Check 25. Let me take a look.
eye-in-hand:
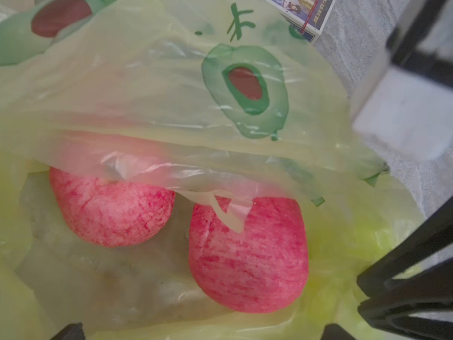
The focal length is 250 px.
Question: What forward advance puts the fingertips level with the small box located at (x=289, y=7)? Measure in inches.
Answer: ~10.0 inches

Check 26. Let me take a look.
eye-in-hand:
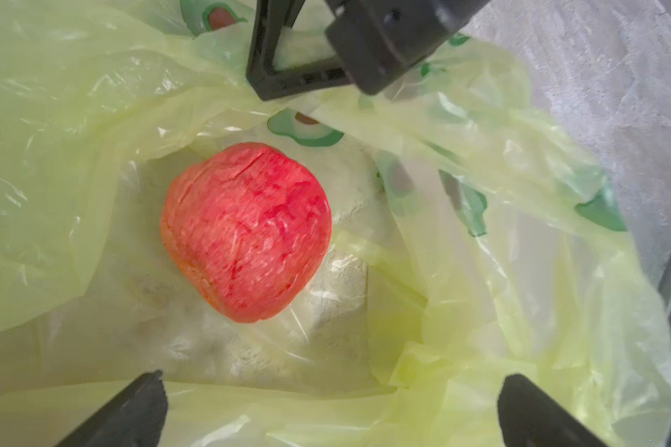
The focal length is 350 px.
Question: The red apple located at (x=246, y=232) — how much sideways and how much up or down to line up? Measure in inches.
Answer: Left: 1.3 inches and up: 0.5 inches

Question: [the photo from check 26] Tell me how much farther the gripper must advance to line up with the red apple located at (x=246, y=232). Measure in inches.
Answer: ~1.9 inches

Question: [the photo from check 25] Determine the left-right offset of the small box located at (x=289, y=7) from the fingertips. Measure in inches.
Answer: Right: 3.5 inches

